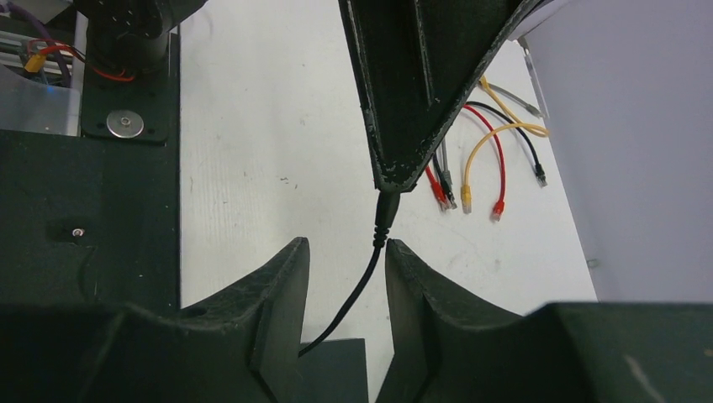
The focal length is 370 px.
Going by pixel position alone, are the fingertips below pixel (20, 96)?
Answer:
Yes.
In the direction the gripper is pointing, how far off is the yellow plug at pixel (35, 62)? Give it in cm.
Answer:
Looks like 20.6 centimetres.
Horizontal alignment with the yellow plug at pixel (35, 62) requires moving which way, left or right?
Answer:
It's left for the yellow plug at pixel (35, 62).
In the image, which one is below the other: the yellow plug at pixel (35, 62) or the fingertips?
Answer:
In the image, the fingertips are below the yellow plug at pixel (35, 62).
